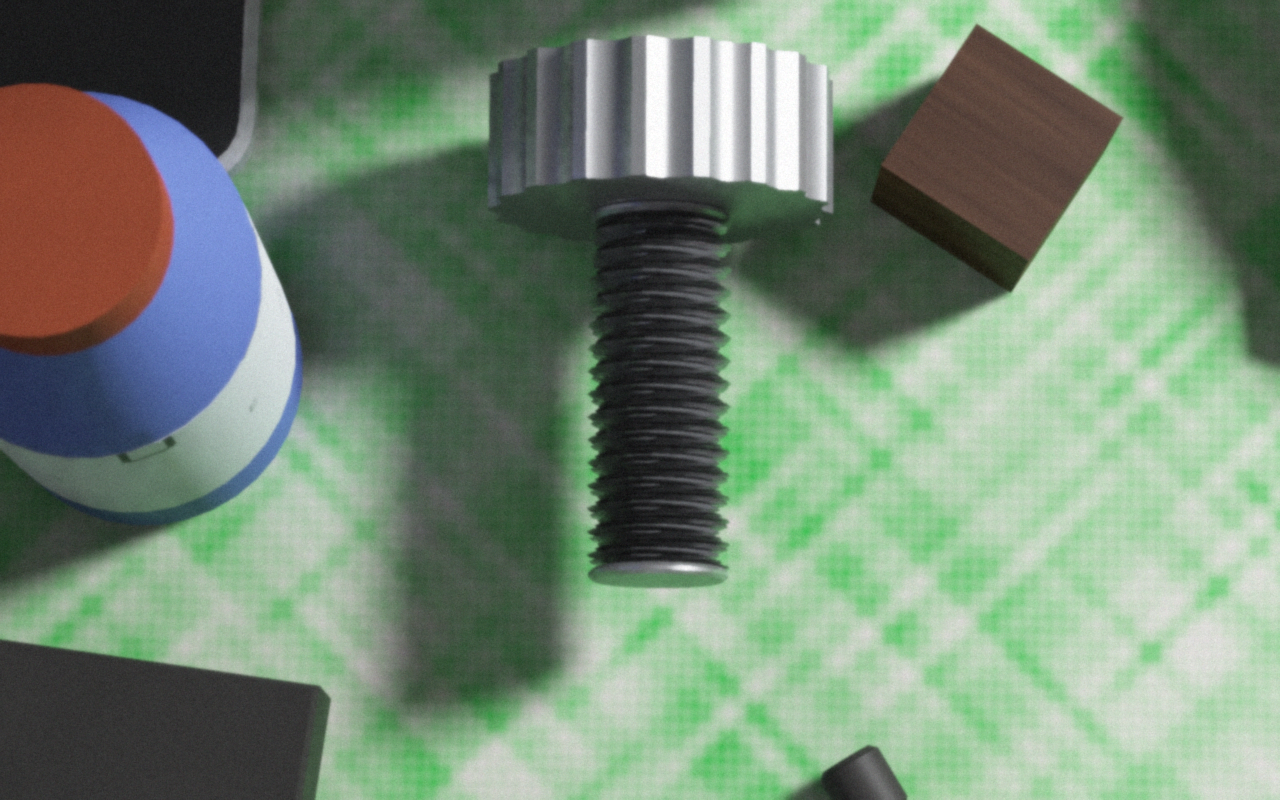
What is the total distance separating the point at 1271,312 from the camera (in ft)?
1.85

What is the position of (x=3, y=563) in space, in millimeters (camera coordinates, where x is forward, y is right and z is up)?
(558, -91, -23)

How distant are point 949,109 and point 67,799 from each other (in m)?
0.15

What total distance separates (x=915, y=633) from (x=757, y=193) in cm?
7.1

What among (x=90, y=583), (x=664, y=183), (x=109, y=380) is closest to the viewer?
(x=109, y=380)

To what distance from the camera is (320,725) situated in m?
0.54

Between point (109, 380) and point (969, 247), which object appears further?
point (969, 247)

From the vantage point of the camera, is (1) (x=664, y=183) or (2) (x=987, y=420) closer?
(1) (x=664, y=183)

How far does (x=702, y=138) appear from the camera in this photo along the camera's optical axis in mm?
520

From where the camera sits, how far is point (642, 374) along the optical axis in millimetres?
531

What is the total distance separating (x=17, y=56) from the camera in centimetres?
56.1

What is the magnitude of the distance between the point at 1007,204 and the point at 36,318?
6.02 inches

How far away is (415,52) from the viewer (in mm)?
570

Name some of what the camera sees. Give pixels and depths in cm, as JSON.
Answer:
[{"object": "bolt", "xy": [661, 227], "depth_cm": 53.5}]

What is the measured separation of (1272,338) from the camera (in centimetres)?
56.4

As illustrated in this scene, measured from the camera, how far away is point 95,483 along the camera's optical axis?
1.692ft

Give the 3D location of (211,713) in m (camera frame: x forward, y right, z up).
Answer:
(0.531, -0.058, -0.043)

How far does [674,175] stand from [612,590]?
0.07m
